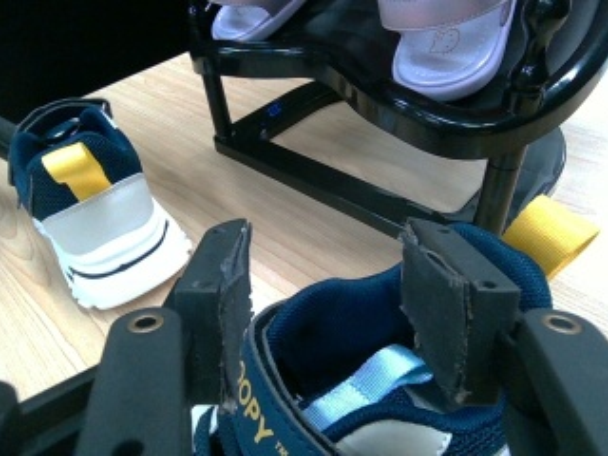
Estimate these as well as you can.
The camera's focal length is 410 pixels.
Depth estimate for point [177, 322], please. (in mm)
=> approximately 69 mm
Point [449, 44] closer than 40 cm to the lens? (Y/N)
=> Y
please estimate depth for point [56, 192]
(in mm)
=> approximately 234 mm
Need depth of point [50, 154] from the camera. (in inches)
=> approximately 8.7 in
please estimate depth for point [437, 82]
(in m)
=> approximately 0.206 m
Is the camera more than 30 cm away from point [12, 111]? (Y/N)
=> Y
